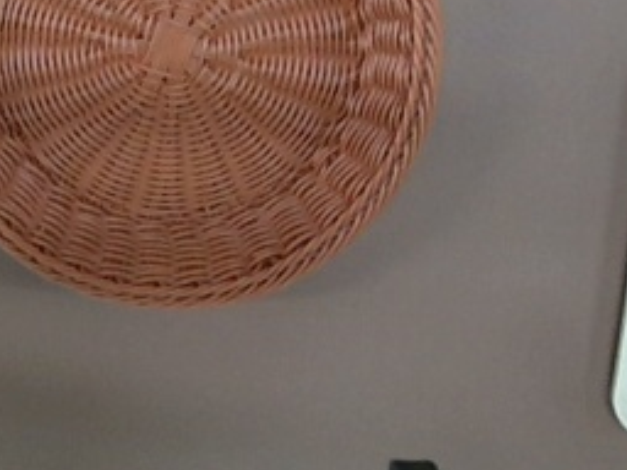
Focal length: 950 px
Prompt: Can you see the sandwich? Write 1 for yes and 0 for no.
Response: 0

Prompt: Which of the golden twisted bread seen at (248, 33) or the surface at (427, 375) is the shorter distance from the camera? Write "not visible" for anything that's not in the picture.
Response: not visible

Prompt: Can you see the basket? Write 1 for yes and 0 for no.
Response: 1

